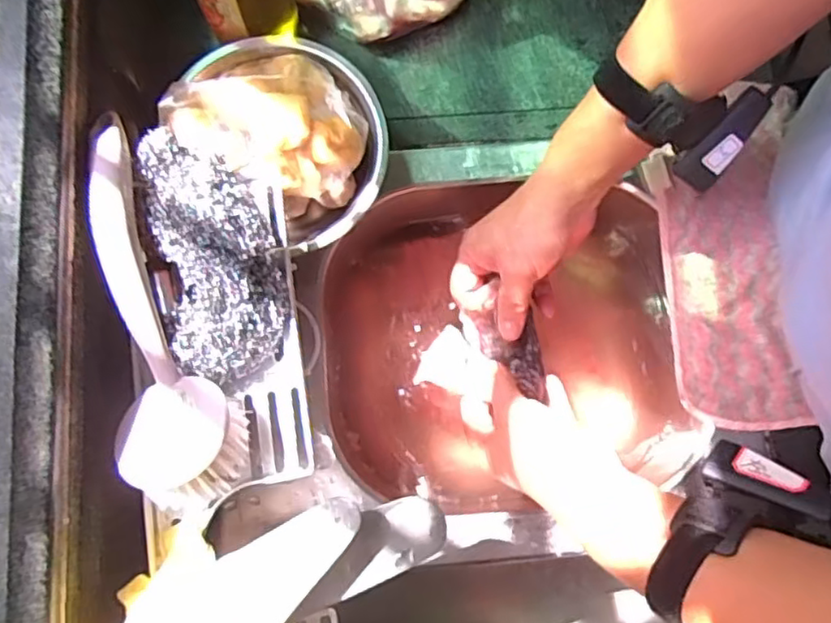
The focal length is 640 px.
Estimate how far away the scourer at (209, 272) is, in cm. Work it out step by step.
Edges: (167, 128), (221, 387)
Actual size across the view ≈ 16.7 cm
Size in the image = √((221 − 167)² + (387 − 128)²) = 265 px
Distance = focal length × actual size / size in the image = 640 × 16.7 / 265 = 40.3 cm
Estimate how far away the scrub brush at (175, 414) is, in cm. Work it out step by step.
Edges: (114, 113), (157, 505)
Actual size across the view ≈ 23.5 cm
Size in the image = √((157 − 114)² + (505 − 113)²) = 394 px
Distance = focal length × actual size / size in the image = 640 × 23.5 / 394 = 38.2 cm
